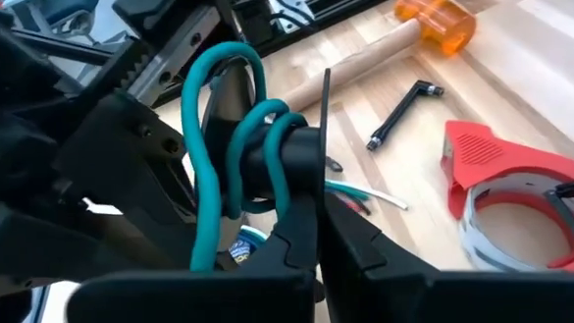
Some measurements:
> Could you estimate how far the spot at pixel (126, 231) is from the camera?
0.123 m
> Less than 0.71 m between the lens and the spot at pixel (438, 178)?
Yes
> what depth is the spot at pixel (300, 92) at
0.399 m
